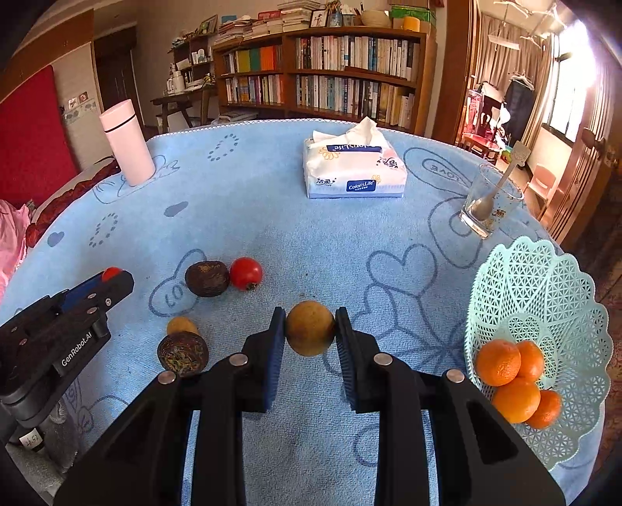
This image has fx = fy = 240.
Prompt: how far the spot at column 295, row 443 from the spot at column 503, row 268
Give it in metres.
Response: 0.228 metres

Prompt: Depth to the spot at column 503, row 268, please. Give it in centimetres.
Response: 16.9 centimetres

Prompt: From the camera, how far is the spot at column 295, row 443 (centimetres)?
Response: 12.4 centimetres

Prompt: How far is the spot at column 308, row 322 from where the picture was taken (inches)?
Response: 4.3 inches

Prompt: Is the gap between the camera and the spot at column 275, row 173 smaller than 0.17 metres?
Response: no

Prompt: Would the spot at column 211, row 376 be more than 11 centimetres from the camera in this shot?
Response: no

